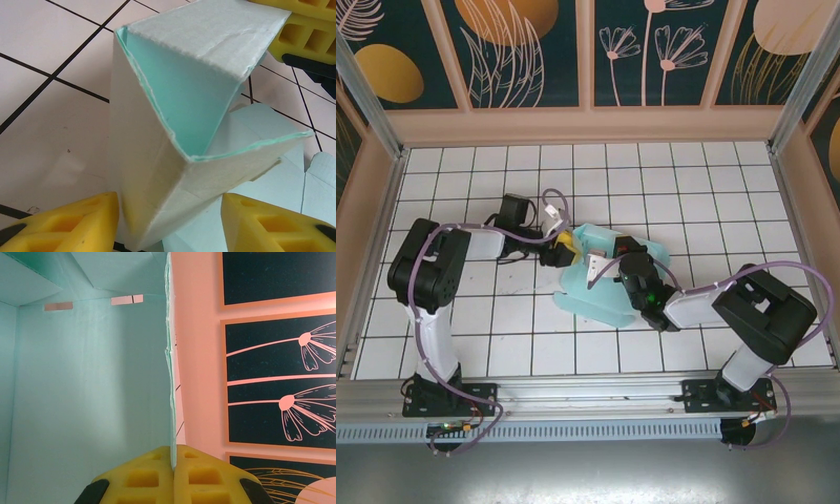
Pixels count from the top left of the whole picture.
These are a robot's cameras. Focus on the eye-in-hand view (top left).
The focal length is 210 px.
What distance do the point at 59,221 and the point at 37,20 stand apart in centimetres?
21.0

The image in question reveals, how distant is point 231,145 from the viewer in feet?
0.655

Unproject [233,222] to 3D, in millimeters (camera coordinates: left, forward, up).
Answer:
(-26, 79, -36)

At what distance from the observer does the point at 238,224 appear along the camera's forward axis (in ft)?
0.242

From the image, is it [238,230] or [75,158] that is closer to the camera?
[238,230]

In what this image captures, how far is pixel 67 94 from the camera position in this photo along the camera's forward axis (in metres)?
0.166

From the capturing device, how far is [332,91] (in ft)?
0.480

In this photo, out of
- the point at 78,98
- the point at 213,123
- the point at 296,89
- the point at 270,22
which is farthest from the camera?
the point at 296,89

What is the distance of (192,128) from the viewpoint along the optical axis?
0.063m

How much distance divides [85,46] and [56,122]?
0.314 ft

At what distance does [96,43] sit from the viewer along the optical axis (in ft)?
0.703

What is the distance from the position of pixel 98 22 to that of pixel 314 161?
11.61 inches

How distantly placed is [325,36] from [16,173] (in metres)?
0.186

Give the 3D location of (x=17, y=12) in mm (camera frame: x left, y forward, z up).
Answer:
(143, 197, 110)

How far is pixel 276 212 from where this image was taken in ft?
0.237

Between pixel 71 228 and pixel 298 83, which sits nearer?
pixel 71 228

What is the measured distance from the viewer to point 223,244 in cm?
14.1
